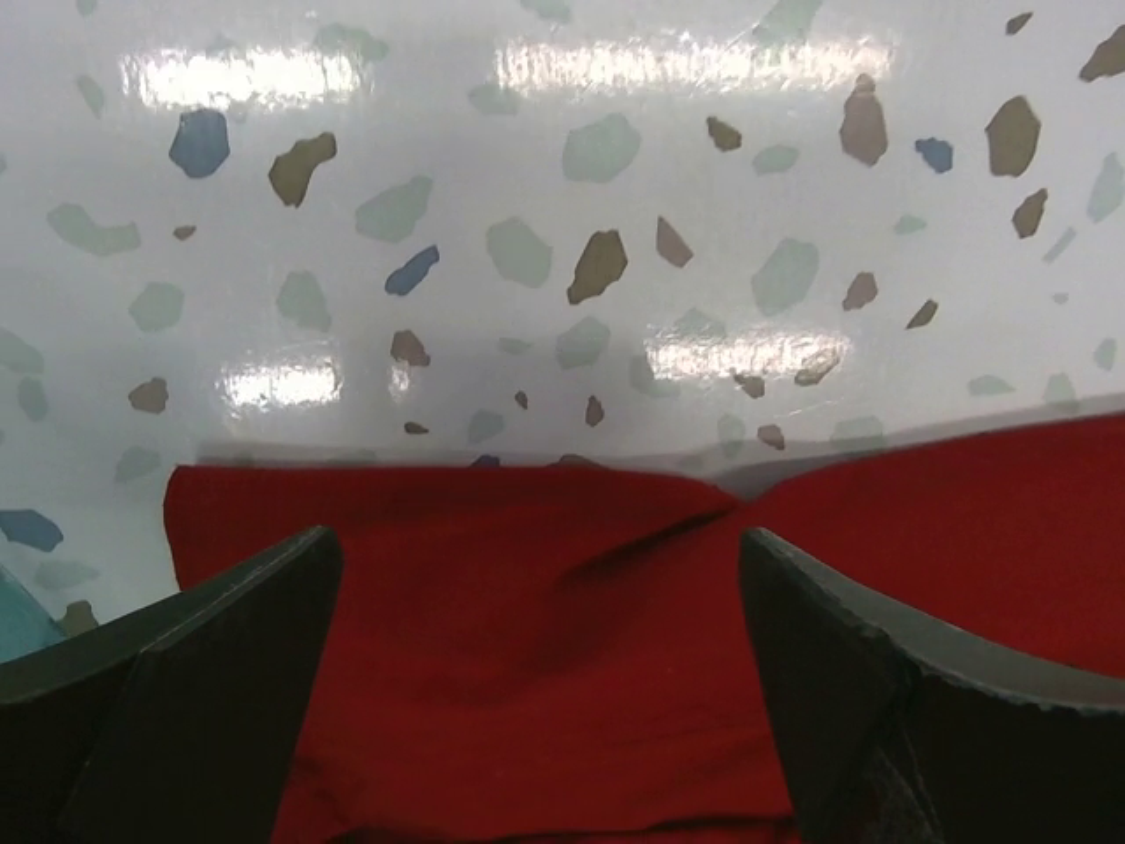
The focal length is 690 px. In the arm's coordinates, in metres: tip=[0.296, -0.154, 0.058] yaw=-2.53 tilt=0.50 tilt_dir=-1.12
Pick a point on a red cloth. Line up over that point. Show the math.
Red cloth: pixel (537, 669)
Spot straight below the gripper: (528, 462)
Gap right in the picture ≈ 0.001 m
Gap up in the picture ≈ -0.066 m
Picture right, in the arm's axes = (cos(yaw), sin(yaw)) = (cos(-2.53), sin(-2.53)) = (-0.819, -0.574)
Picture up, in the arm's axes = (-sin(yaw), cos(yaw)) = (0.574, -0.819)
Move = gap right × picture right + gap up × picture up = 0.001 × (-0.819, -0.574) + (-0.066) × (0.574, -0.819) = (-0.039, 0.053) m
Target = tip + move = (0.296, -0.154) + (-0.039, 0.053) = (0.257, -0.101) m
Distance to move = √((-0.039)² + 0.053²) = 0.066 m
Lined up to begin with (within 0.02 m)? 0.066 ≥ 0.02, so no
